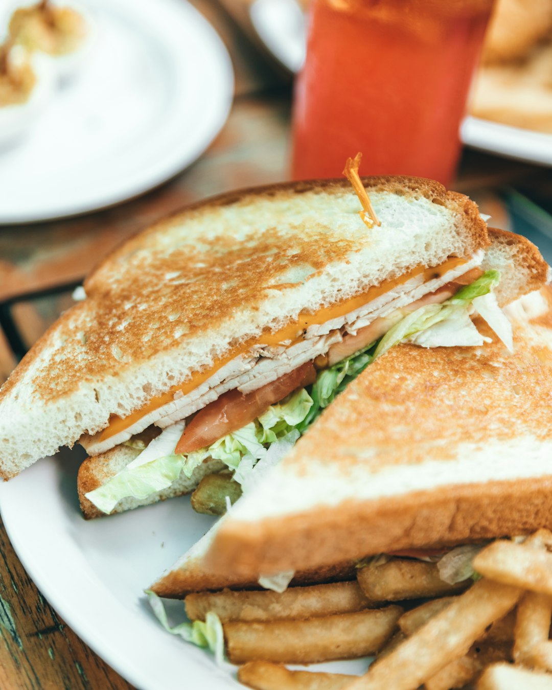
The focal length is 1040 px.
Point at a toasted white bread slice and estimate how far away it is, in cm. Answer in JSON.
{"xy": [509, 287], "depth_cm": 28.8}
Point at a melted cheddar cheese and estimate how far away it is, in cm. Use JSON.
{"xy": [276, 340], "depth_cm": 27.5}
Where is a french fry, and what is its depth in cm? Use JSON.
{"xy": [278, 602], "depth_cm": 24.5}
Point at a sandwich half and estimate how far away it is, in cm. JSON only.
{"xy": [313, 391], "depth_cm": 28.8}
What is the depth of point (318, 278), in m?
0.27
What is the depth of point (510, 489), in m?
0.24
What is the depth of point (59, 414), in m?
0.27
